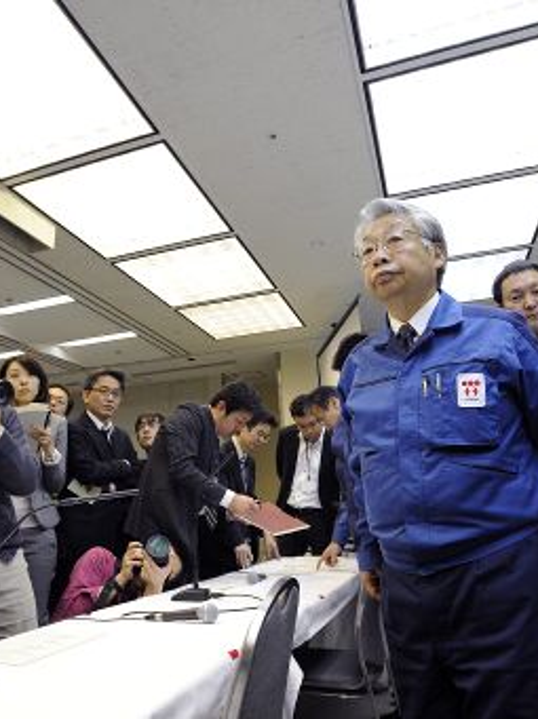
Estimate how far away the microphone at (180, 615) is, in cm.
141.3
